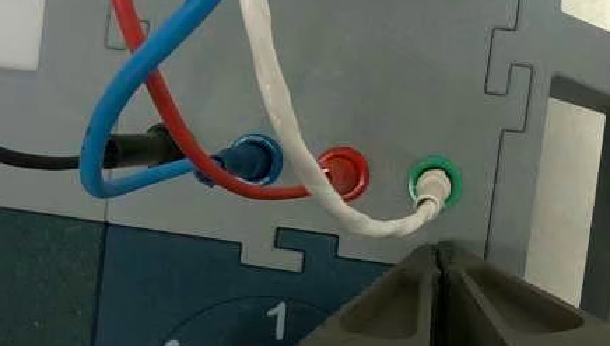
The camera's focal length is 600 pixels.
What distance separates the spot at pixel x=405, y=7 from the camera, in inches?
5.8
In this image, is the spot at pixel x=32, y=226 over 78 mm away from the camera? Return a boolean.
true
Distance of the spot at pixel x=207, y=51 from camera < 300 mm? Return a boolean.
true
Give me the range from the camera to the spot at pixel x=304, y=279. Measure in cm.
15.4
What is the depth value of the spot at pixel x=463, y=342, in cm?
10.7
